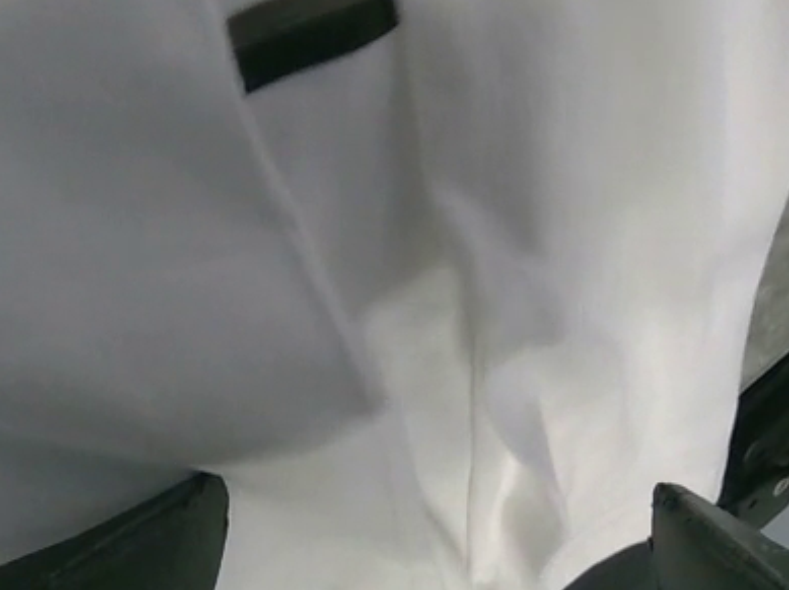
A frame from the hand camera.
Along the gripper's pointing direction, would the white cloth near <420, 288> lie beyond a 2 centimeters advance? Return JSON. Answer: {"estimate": true}
